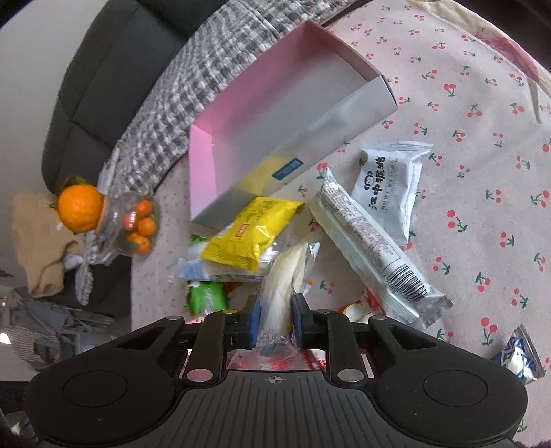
<question>Between point (333, 47) and point (205, 30), how far is it? Give it in mm.</question>
<answer>518 mm.</answer>
<question>Between point (449, 56) and point (147, 203), how far is it? Give it in mm.</question>
<answer>533 mm.</answer>
<question>Between point (142, 56) and point (56, 276), how far is it? Give it in mm.</question>
<answer>951 mm.</answer>
